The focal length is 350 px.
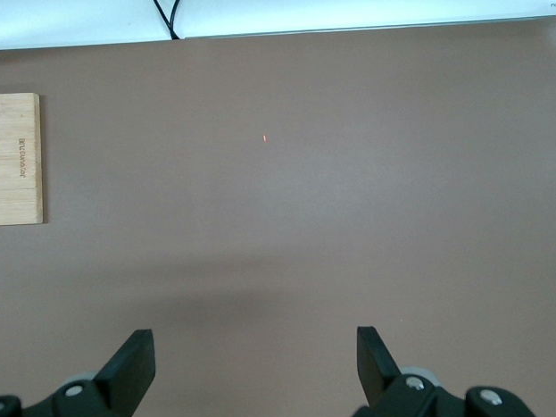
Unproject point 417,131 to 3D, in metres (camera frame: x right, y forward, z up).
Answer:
(0.256, 0.633, 0.142)

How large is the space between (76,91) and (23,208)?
9.26 inches

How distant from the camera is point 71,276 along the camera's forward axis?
630mm

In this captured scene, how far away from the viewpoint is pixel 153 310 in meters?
0.627

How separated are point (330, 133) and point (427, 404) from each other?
0.576 m

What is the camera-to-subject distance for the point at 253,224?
2.068 ft

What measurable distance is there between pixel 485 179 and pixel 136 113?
654 millimetres

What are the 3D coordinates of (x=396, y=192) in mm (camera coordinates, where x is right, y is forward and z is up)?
(217, 630, 29)

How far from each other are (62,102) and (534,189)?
0.889 meters

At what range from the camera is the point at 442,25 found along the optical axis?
63.9 centimetres

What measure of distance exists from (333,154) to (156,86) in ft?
1.153

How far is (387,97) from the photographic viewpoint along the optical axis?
636 mm

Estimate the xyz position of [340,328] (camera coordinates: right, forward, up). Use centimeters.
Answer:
(11.3, 62.3, -21.6)

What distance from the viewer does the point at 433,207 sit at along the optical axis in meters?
0.629

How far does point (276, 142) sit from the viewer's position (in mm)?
635

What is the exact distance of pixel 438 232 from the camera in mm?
627

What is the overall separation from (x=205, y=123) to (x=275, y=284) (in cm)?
32.1

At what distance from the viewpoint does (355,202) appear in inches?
24.81
